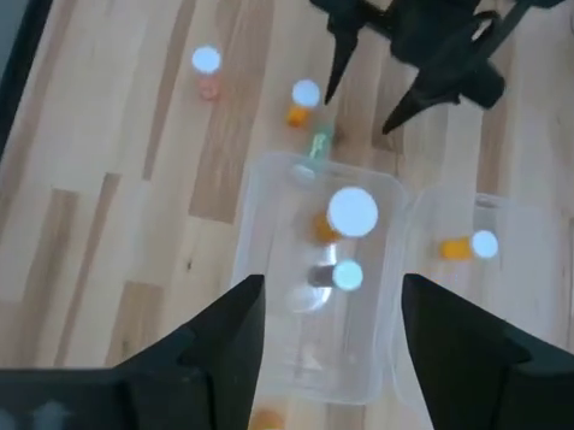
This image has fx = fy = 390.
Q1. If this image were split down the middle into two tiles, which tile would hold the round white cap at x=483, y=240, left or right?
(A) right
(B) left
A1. A

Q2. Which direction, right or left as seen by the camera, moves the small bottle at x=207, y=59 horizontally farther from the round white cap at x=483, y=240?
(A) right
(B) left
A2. B

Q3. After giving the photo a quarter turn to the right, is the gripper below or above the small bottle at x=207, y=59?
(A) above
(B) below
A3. B

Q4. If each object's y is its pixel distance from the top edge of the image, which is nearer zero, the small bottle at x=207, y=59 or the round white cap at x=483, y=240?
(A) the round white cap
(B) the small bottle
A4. B

